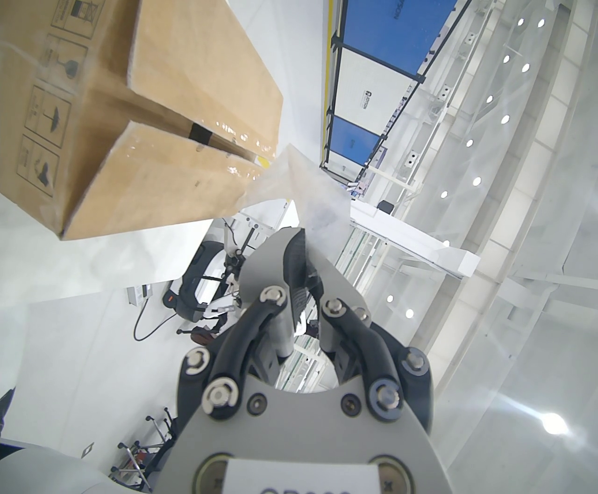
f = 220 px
* **3D distance between the spot at pixel x=115, y=434 and the spot at pixel x=309, y=139:** 4.70 metres
* **the spot at pixel x=86, y=306 depth value:** 1.19 metres
* **distance from the spot at pixel x=468, y=355 to the spot at pixel x=145, y=120:** 7.07 metres
* **shallower of the spot at pixel x=125, y=464 and the spot at pixel x=468, y=355:** The spot at pixel x=125, y=464
* **far object the spot at pixel x=460, y=303 vs the spot at pixel x=309, y=139:** The spot at pixel x=460, y=303
* **distance from the spot at pixel x=86, y=306 to the spot at pixel x=460, y=303:** 6.68 metres
